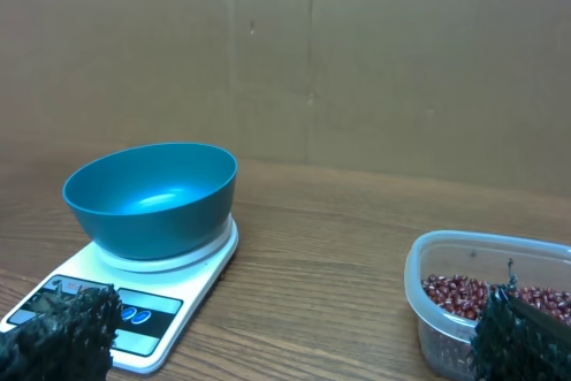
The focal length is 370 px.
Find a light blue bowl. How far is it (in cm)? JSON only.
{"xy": [150, 196], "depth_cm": 44.7}
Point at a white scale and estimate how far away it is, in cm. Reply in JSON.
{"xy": [162, 287], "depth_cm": 34.2}
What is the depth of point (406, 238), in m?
0.46
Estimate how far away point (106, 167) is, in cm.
41.3
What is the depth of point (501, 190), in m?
0.57
